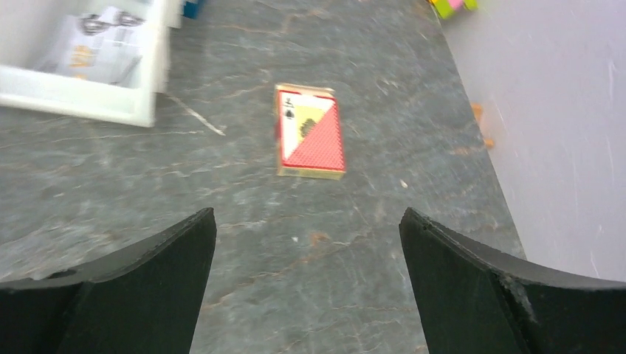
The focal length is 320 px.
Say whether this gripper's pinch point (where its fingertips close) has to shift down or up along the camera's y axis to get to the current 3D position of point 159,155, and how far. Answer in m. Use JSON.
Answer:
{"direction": "up", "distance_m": 0.036}

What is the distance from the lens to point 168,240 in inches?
3.99

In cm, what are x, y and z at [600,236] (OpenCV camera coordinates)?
(31.3, 6.3, 34.3)

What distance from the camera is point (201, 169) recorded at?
28.9 centimetres

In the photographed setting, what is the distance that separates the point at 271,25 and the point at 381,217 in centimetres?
27.1

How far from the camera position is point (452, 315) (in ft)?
0.31

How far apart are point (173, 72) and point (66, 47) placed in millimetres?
92

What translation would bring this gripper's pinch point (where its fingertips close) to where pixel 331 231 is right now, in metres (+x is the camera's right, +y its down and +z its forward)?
(0.021, 0.034, 0.155)

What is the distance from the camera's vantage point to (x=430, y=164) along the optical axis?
38.4 cm

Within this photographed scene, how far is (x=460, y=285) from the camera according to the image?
3.55 inches

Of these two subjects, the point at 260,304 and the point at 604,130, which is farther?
the point at 604,130

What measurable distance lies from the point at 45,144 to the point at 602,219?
1.774 feet

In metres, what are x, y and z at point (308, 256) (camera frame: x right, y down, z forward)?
(-0.003, 0.070, 0.286)

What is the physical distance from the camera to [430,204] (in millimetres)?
357

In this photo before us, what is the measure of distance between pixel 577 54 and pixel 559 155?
11.9 cm

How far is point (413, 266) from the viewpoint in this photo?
131 millimetres

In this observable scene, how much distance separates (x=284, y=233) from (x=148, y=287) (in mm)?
204

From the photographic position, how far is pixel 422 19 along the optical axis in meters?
0.52

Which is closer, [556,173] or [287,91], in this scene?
[287,91]

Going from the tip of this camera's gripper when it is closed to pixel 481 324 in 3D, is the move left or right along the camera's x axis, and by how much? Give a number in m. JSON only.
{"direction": "right", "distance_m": 0.044}

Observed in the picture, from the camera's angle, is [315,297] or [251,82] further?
[251,82]

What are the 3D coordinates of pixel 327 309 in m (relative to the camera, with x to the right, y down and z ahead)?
(0.014, 0.112, 0.271)

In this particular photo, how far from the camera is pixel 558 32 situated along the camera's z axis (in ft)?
1.30

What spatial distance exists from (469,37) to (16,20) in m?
0.58

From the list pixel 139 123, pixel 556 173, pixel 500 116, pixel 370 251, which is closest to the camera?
pixel 139 123

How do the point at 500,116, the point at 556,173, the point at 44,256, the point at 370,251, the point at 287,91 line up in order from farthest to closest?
the point at 500,116, the point at 556,173, the point at 287,91, the point at 370,251, the point at 44,256

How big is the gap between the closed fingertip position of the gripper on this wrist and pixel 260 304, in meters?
0.14
